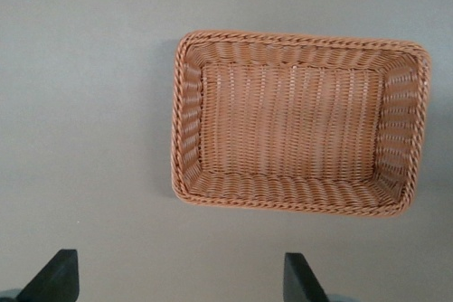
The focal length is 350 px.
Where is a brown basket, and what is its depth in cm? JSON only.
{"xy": [294, 122], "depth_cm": 54.6}
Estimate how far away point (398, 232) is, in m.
0.57
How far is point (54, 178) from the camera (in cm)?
58.1
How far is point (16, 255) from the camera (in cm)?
60.4
